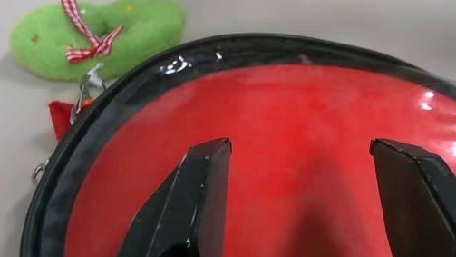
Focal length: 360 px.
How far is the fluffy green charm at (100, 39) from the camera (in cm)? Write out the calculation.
Actual size ≈ 8.9 cm
Edges: (11, 47), (181, 32)
Size in pixels = √((181 - 11)² + (47 - 32)²) = 171 px
Distance = focal length × actual size / size in pixels = 360 × 8.9 / 171 = 18.7 cm
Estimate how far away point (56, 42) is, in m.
0.19
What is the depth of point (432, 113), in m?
0.16
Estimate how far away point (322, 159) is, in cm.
13.5
